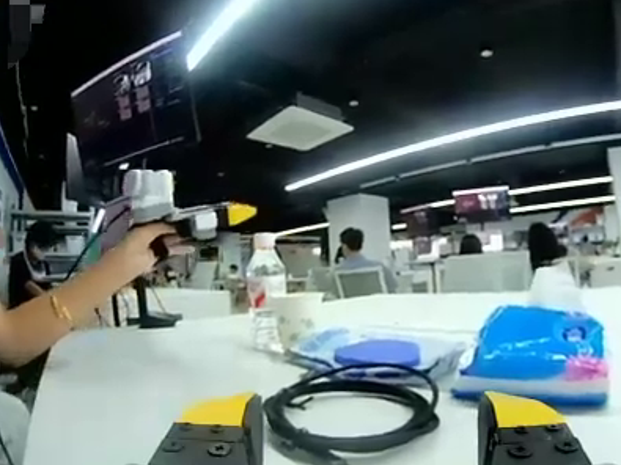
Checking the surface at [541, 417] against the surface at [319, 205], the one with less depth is the surface at [541, 417].
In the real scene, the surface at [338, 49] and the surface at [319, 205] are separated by 3.13 m, point to point.
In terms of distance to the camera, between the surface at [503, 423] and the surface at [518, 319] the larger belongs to the surface at [518, 319].
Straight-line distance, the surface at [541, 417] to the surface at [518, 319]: 0.19 m.
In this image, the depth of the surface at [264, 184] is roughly 5.72 m.
